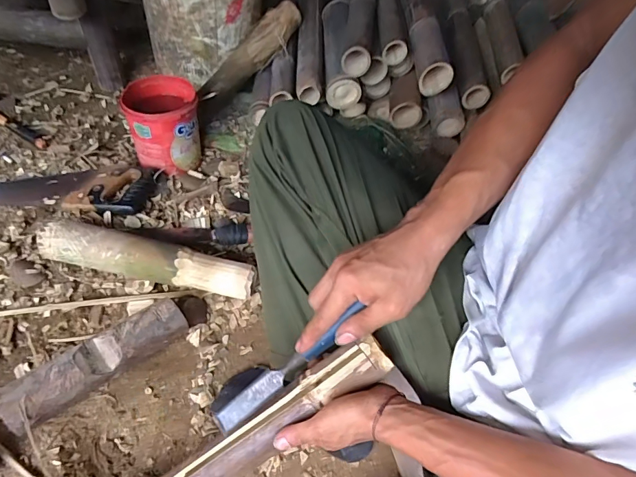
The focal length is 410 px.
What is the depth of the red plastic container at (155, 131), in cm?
82.6
